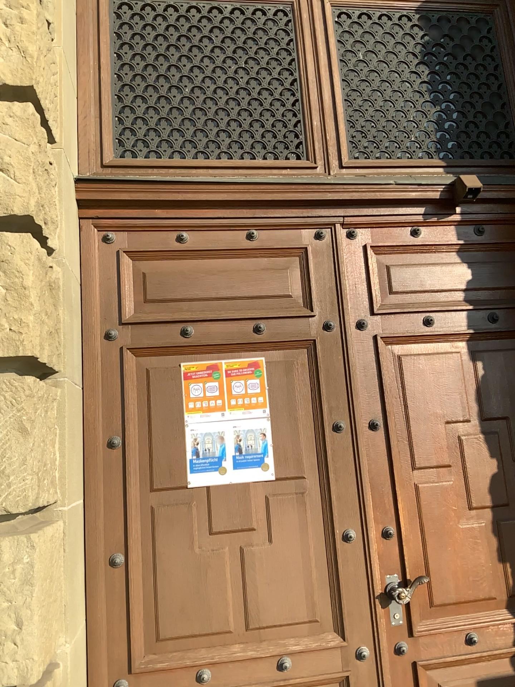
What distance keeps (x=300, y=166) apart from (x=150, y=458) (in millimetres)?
1709

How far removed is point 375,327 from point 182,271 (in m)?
1.05

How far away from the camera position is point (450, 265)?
3.12m

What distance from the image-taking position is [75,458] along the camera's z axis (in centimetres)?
237

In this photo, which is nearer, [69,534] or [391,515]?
[69,534]

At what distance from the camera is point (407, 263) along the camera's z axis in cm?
308

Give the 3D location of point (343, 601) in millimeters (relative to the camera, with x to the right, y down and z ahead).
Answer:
(411, 1251, 2691)

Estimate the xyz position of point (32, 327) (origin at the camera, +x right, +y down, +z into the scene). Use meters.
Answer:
(-0.79, -0.03, 2.00)

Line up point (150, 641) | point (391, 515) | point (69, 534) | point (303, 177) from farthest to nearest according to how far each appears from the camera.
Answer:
1. point (303, 177)
2. point (391, 515)
3. point (150, 641)
4. point (69, 534)

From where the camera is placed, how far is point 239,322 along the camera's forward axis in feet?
9.46

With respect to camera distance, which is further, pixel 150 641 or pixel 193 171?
pixel 193 171

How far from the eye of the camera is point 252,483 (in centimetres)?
275

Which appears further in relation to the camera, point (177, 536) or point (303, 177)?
point (303, 177)

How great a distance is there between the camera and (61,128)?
2.50 meters

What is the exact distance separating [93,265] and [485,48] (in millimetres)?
2681

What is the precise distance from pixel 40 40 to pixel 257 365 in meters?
1.70

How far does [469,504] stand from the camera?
2.87m

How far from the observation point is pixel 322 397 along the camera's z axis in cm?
287

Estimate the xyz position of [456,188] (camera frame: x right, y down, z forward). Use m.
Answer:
(1.09, -0.81, 3.11)

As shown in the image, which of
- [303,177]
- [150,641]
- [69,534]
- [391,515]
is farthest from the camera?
[303,177]

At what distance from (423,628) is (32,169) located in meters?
2.66

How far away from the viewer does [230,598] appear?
2.63 metres

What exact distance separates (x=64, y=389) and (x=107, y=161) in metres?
1.25
